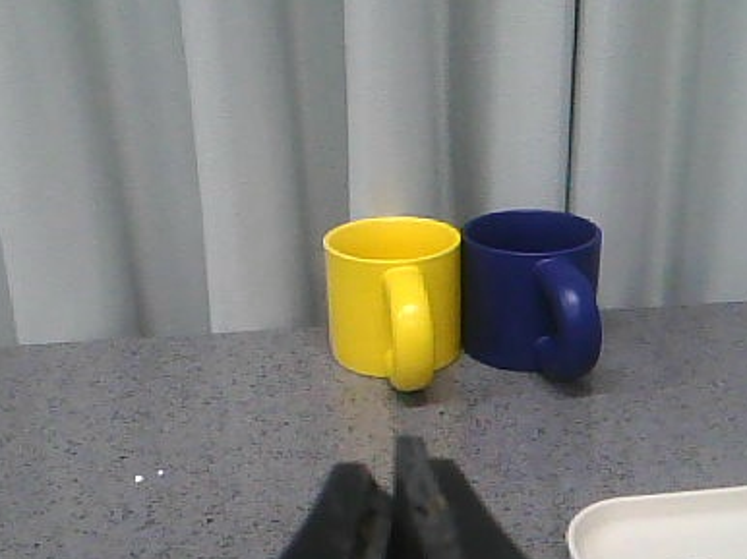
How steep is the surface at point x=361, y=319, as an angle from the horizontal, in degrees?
89 degrees
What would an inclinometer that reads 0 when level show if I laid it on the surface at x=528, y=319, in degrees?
86 degrees
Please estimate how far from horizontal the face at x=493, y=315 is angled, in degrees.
87 degrees
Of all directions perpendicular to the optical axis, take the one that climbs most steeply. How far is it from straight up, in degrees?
22 degrees
